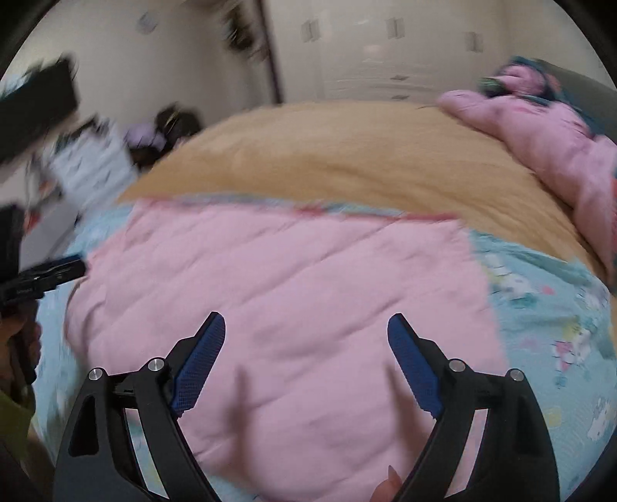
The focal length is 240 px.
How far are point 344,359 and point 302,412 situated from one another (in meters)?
0.049

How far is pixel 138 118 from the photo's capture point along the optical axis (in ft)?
4.857

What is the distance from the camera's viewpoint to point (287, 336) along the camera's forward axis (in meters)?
0.177

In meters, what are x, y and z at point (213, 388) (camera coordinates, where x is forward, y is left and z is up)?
(0.149, 0.070, -0.101)

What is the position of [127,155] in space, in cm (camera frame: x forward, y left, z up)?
(120.6, 126.3, 70.2)

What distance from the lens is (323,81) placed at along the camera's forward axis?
6.291 ft

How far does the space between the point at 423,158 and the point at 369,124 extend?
0.379 m

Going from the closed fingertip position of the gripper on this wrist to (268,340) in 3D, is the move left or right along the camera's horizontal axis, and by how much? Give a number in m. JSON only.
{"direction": "left", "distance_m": 0.030}

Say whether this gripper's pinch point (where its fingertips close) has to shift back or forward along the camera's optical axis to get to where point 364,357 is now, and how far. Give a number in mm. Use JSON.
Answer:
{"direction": "forward", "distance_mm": 22}

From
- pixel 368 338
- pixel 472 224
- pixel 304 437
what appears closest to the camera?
pixel 304 437

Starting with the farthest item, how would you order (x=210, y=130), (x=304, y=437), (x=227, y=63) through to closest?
(x=227, y=63)
(x=210, y=130)
(x=304, y=437)

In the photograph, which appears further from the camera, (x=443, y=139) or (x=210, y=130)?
(x=210, y=130)

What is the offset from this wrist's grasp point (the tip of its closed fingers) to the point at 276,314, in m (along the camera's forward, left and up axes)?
(0.061, 0.026, -0.013)

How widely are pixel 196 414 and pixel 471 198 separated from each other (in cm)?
54.8

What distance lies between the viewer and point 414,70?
62.72 inches

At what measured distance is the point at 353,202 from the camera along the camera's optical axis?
0.409 metres

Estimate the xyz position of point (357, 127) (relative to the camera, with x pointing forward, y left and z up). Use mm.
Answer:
(783, -192, 475)

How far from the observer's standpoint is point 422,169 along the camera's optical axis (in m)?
0.495

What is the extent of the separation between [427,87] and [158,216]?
253.4 centimetres

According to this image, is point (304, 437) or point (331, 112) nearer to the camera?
point (304, 437)

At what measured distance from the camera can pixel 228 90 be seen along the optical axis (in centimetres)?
260.6

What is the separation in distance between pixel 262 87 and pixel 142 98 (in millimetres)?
1449

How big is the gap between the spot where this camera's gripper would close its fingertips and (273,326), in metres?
0.065

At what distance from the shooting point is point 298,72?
6.206 ft

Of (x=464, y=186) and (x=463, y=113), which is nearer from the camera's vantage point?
(x=464, y=186)

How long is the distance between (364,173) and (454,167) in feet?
0.860

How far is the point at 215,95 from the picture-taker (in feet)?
8.014
